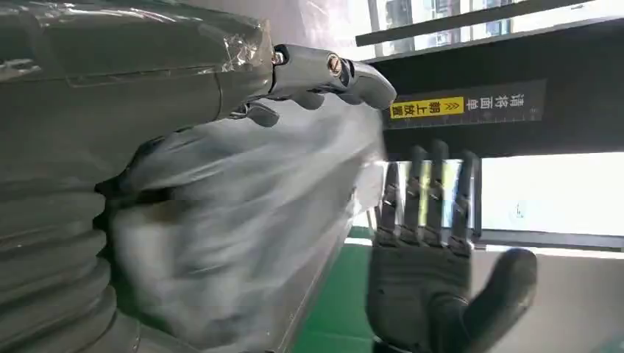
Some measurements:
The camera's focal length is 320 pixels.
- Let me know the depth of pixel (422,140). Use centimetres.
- It's roughly 34.6 cm from the lens.
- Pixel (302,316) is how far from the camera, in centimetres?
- Depth: 37.1 cm.
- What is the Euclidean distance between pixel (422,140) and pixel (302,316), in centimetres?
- Roughly 24.1 cm in a straight line.
